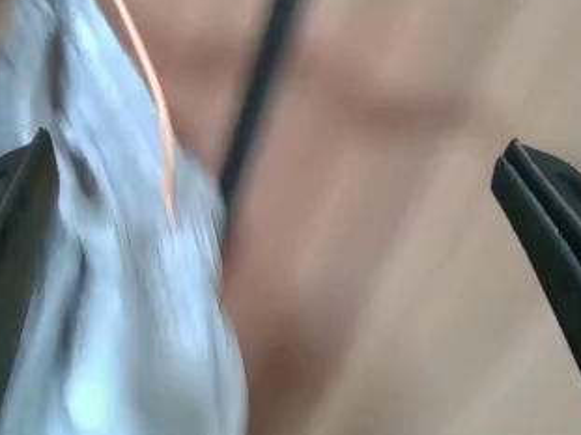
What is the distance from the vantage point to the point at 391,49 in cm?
48.6

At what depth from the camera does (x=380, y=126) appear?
53.4 centimetres

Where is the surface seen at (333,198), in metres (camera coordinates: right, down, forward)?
(0.040, -0.018, 0.581)

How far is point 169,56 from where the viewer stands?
471 mm

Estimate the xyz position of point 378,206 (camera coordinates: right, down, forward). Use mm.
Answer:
(84, -11, 595)

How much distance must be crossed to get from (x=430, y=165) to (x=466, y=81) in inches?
3.45

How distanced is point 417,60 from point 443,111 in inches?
2.25

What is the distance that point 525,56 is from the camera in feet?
1.642

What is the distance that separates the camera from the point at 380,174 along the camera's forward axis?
568 mm

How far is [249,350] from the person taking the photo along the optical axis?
0.726 meters

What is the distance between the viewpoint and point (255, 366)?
0.753 m

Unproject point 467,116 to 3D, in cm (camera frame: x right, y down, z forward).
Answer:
(15.3, -8.8, 53.6)

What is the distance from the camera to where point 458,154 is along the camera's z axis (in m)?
0.562

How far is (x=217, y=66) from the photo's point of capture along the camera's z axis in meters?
0.479
